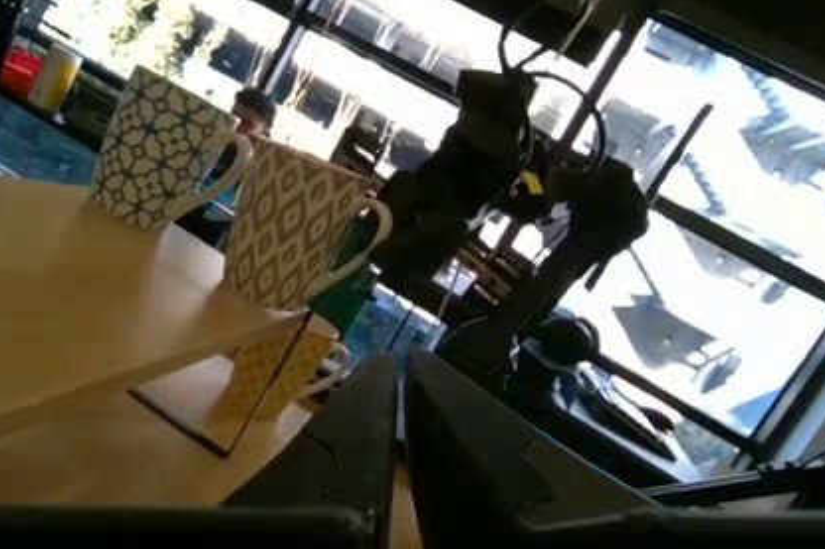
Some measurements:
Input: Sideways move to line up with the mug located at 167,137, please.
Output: left by 13.3 cm
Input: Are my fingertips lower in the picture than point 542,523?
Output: no
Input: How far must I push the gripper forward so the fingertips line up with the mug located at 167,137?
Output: about 37.2 cm
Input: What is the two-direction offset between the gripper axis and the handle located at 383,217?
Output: right by 2.3 cm, down by 6.9 cm
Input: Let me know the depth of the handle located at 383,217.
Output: about 45.4 cm
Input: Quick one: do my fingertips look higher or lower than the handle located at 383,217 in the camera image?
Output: lower
